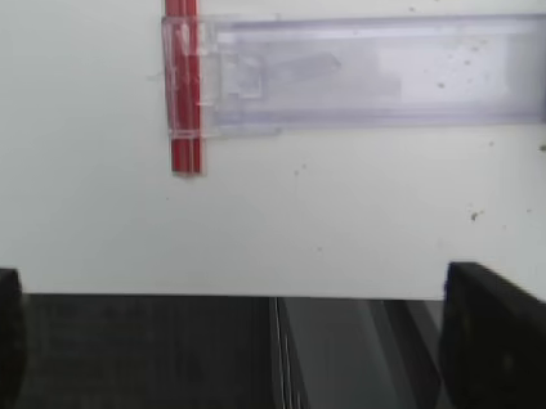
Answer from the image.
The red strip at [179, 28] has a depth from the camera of 8 in.
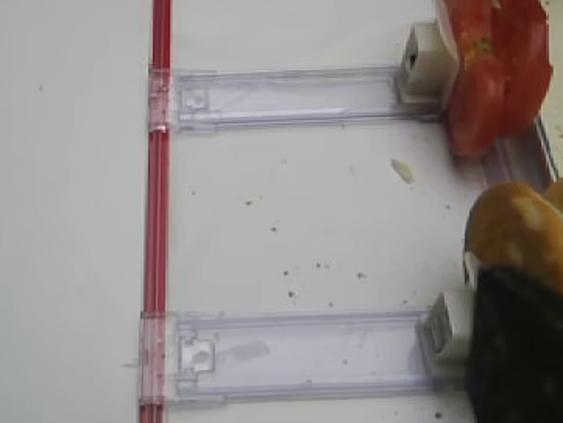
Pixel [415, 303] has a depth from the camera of 14 in.
